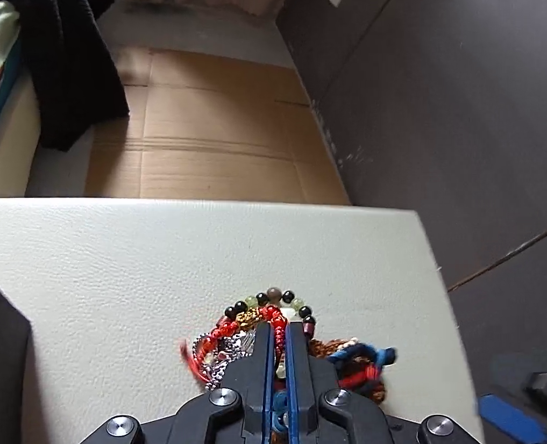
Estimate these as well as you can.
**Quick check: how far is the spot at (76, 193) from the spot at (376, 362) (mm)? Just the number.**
695

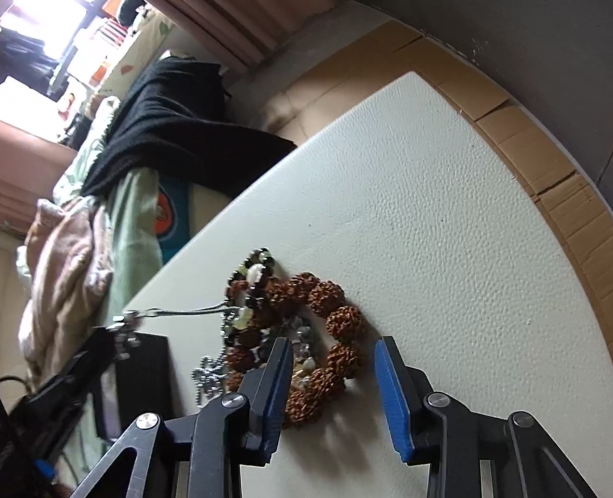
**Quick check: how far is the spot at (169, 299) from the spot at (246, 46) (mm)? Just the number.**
1346

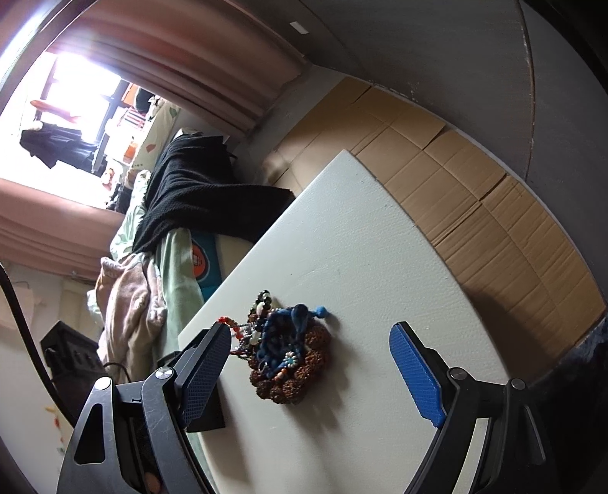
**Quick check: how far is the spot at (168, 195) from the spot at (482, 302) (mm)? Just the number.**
971

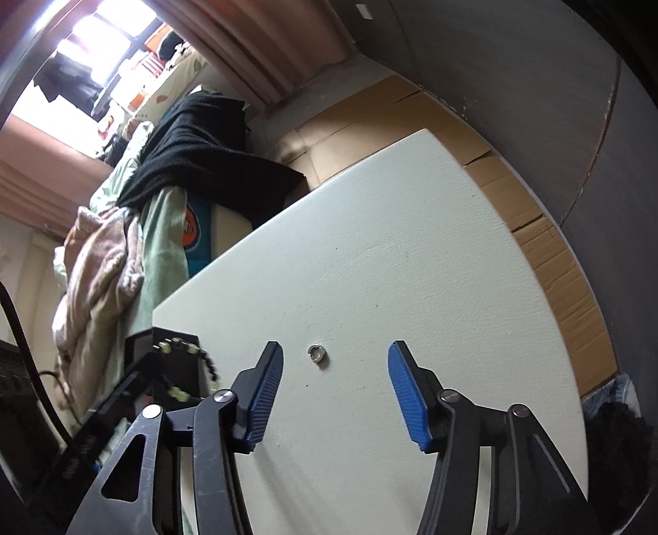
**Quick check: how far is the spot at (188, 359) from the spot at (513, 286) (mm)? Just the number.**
296

